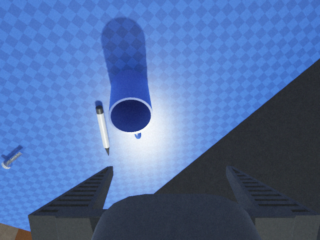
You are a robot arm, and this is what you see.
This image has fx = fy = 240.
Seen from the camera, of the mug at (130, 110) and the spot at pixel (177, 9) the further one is the mug at (130, 110).
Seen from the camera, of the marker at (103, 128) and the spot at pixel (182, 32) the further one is the marker at (103, 128).
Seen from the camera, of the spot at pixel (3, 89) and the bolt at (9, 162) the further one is the bolt at (9, 162).
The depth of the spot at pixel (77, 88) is 17 inches.
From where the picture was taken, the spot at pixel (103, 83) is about 17 inches away.
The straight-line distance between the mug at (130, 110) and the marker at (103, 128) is 3 inches.
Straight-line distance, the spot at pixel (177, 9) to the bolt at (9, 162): 17 inches.
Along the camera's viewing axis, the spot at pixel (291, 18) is 16 inches out.
